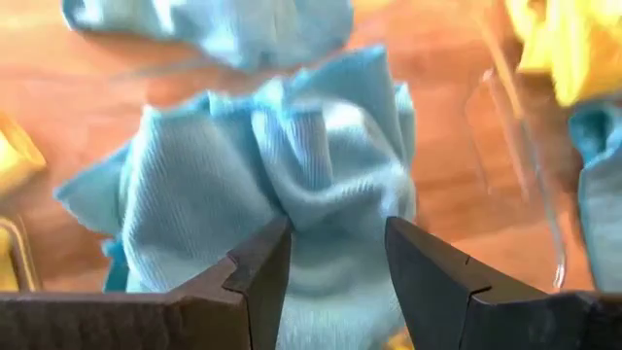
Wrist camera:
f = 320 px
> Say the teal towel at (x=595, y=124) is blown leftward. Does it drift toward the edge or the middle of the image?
The middle.
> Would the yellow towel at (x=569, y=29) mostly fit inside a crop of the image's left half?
No.
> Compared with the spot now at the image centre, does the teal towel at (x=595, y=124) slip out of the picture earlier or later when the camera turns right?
Later.
